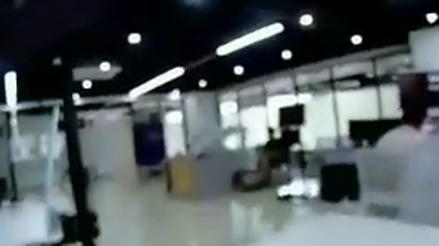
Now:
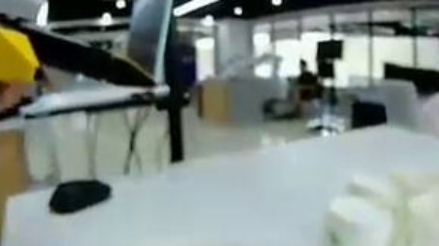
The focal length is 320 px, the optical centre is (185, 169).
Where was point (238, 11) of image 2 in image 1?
[202, 83]
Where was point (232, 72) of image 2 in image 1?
[199, 148]
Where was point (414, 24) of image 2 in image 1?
[376, 74]
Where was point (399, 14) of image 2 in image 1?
[360, 66]
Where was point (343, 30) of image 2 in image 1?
[308, 90]
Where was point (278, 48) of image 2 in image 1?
[244, 118]
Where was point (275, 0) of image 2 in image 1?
[237, 69]
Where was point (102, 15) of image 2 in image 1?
[72, 96]
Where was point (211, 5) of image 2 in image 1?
[174, 80]
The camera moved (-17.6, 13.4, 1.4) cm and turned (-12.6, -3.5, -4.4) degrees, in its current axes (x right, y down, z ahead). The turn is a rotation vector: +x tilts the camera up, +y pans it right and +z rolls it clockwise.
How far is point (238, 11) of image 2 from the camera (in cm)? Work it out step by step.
Same point in image 1: (202, 83)
Lens distortion: too large to triangulate
Estimated depth ≈ 550.2 cm
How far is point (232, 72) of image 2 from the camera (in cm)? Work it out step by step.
Same point in image 1: (199, 148)
Lens distortion: small
Corrected for the turn = (199, 148) rotated by (12.6, 3.5, 4.4) degrees = (224, 77)
Shift in x = 224 - 232 = -8 px, too small to triangulate
Estimated depth ≈ 565.5 cm
